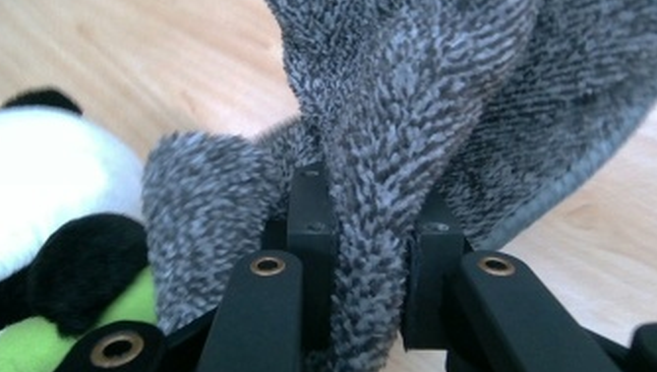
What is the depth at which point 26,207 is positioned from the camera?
133 mm

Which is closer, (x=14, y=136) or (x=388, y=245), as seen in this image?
(x=388, y=245)

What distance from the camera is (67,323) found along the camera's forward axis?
0.115 m

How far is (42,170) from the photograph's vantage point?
0.463 ft

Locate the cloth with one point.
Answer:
[455, 56]

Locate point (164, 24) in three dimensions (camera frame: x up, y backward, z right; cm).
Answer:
(11.5, -29.7, -11.7)

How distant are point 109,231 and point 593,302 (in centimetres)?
19.3

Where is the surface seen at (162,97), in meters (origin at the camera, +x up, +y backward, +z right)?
(0.057, -0.270, -0.106)

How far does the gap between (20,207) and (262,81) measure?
0.523ft

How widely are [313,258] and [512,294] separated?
0.103ft

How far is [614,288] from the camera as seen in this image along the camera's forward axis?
189mm

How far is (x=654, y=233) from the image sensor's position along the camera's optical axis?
19.7 cm

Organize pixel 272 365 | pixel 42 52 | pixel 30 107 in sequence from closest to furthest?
pixel 272 365, pixel 30 107, pixel 42 52

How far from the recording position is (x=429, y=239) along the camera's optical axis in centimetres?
7.2

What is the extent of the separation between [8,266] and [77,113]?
9.1 centimetres

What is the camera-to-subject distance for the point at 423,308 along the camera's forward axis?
0.076 metres

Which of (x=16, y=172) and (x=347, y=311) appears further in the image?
(x=16, y=172)

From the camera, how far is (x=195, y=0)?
303 mm
